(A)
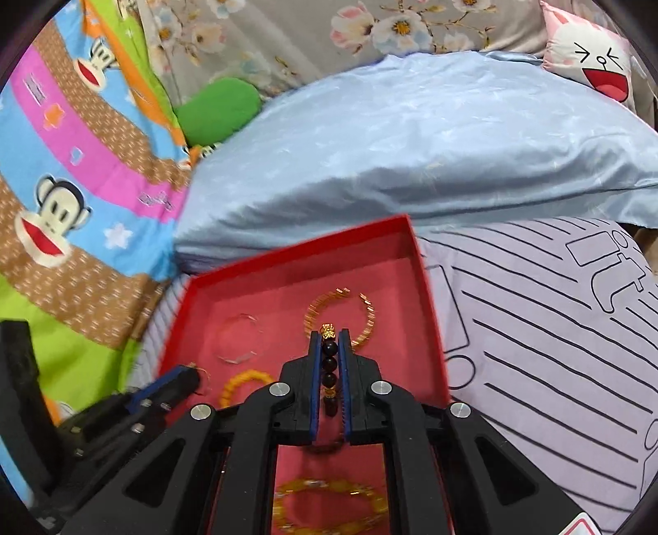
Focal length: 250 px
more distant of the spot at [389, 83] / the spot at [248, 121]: the spot at [248, 121]
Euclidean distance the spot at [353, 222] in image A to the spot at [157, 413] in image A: 29.9 cm
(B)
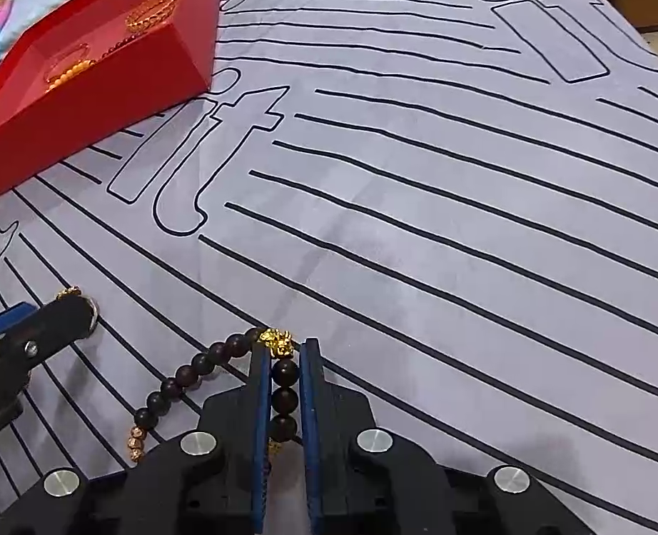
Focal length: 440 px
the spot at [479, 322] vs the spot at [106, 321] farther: the spot at [106, 321]
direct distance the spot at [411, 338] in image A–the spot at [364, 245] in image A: 8.4 cm
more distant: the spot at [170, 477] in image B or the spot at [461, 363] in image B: the spot at [461, 363] in image B
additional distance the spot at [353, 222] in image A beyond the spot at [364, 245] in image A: 11.8 cm
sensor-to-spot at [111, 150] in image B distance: 23.8 cm
